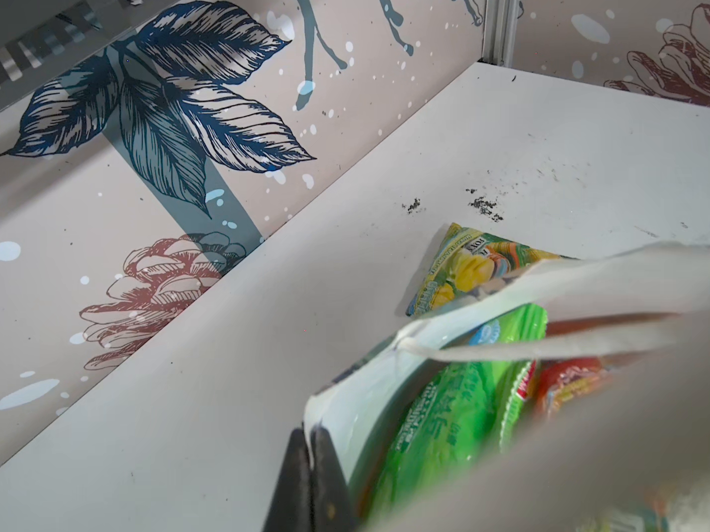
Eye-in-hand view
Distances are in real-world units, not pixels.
Any idea how far the spot at pixel 632,9 is from the spot at pixel 454,68?
=> 245 millimeters
What depth does the camera see the spot at pixel 340,141 at?
=> 556 millimeters
Estimate depth: the spot at pixel 398,44.
=> 541 millimeters
Which one is more in the foreground, the spot at pixel 529,95 or the spot at pixel 247,455?
=> the spot at pixel 247,455
Between the spot at pixel 454,68 and the spot at pixel 632,9, which is nearer the lens?
=> the spot at pixel 632,9
What's the distance to the spot at pixel 212,236 from the camera position?
=> 474 millimeters
